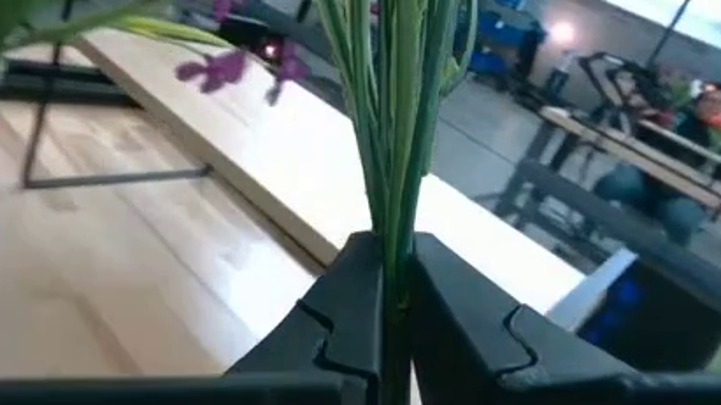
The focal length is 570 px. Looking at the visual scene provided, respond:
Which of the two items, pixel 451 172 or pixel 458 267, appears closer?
pixel 458 267

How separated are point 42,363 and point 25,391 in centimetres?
35.3

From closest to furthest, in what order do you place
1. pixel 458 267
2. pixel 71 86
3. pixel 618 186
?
1. pixel 458 267
2. pixel 71 86
3. pixel 618 186

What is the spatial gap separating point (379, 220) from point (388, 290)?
0.01 metres

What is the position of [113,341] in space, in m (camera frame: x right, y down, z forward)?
(-0.161, 0.090, 0.374)

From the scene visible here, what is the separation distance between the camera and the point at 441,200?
1.411 ft

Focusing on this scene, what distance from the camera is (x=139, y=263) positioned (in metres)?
0.45

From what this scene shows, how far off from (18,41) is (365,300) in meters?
0.31

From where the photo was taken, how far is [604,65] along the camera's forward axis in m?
3.21

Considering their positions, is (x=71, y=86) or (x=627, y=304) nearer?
(x=71, y=86)

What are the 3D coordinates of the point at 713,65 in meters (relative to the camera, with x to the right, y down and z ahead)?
(2.314, -0.899, 3.692)

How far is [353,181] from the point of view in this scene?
386 mm

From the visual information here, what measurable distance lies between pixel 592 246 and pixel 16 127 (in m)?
2.96

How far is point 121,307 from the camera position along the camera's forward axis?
402mm

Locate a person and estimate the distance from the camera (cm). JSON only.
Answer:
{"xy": [697, 118], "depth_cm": 289.7}

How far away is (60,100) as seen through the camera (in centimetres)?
62.8

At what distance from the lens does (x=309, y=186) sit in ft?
1.13

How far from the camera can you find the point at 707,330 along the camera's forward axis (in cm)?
230.6
